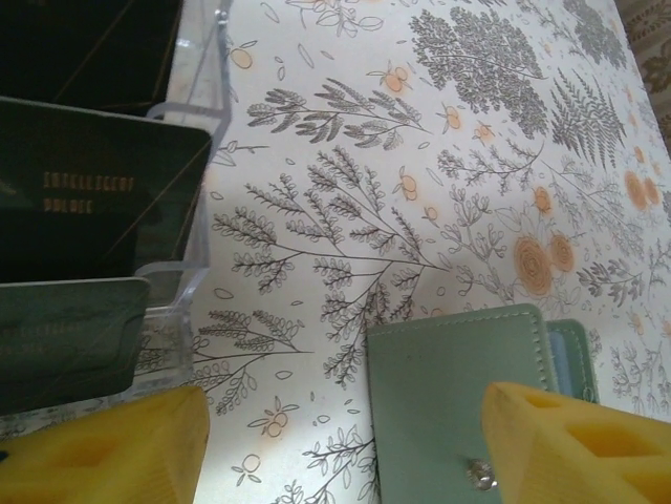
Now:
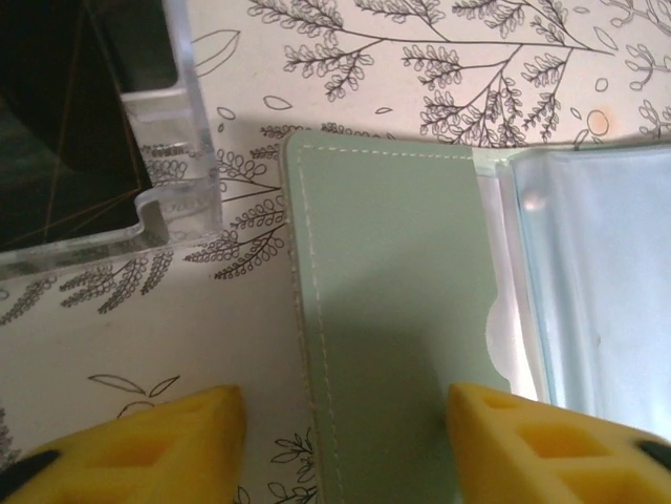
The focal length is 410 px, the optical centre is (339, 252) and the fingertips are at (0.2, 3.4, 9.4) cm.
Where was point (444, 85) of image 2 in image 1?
[339, 287]
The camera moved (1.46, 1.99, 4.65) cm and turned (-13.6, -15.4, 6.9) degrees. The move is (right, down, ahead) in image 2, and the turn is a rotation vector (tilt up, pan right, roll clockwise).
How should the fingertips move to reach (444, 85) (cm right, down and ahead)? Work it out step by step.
In image 1: (339, 287)
Lens distortion: small
Corrected for the turn = (339, 287) rotated by (13.6, 15.4, -6.9) degrees = (451, 181)
Parallax in y = 181 - 85 = 96 px
Pixels from centre = 181 - 252 = -71 px
Depth = (focal length · move down - pixels from centre · move ahead) / parallax = (410 · 1.99 - (-71) · 4.65) / 96 = (815.9 - (-330.15)) / 96 = 1146.05 / 96 = 11.9 cm
Right of the camera = (x - centre x) · depth / focal length = (444 - 339) · 11.9 / 410 = 3.0 cm
Down from the camera = (y - centre y) · depth / focal length = (85 - 252) · 11.9 / 410 = -4.8 cm
Offset = (right, down, depth) - fingertips = (3.0, -4.8, 11.9) - (0.2, 3.4, 9.4) = (2.8, -8.2, 2.5) cm
Would closing now pinch that exact spot? no
